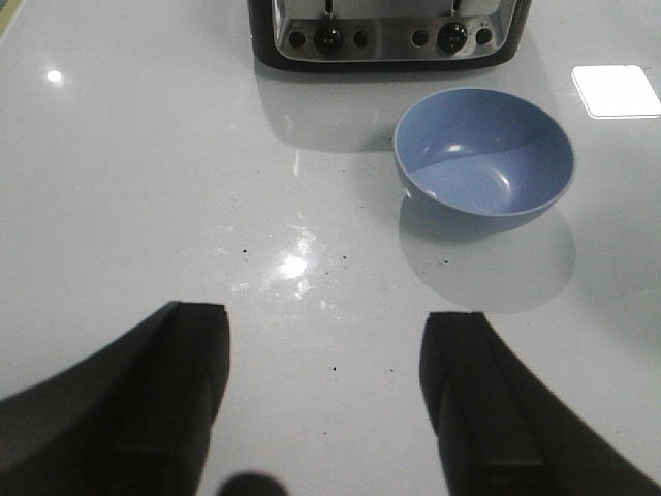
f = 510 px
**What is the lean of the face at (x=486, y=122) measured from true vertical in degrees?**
about 24 degrees

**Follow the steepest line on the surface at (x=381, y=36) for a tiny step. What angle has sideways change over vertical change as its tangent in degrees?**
about 22 degrees

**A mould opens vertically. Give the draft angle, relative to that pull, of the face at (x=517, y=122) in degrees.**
about 23 degrees

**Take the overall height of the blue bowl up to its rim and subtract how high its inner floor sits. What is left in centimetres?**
about 5.5 centimeters

